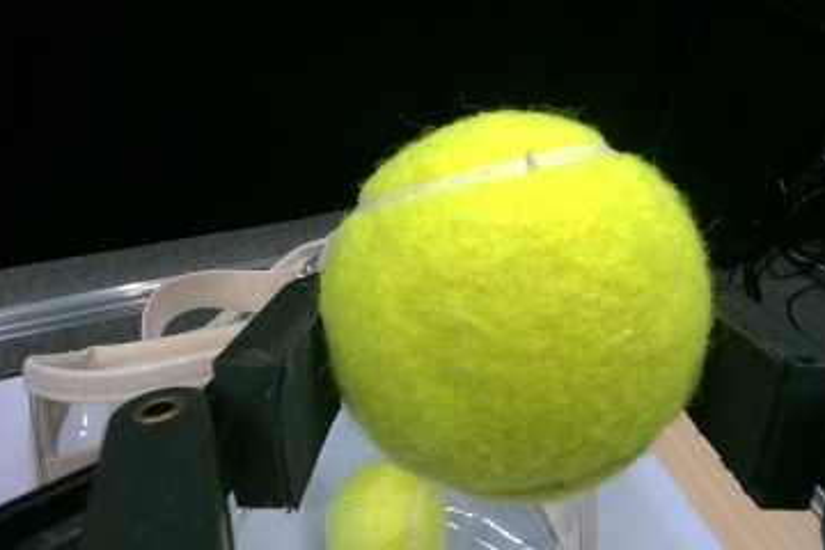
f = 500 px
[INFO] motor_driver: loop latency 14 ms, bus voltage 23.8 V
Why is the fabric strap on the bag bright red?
It isn't red; it's beige.
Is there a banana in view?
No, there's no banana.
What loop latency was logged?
The logged loop latency was 14 ms.
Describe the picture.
A dark gripper holds a fuzzy yellow tennis ball above a clear bag with beige trim, with another tennis ball below.
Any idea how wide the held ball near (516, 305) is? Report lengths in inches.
I'd put it at 2.3 inches.
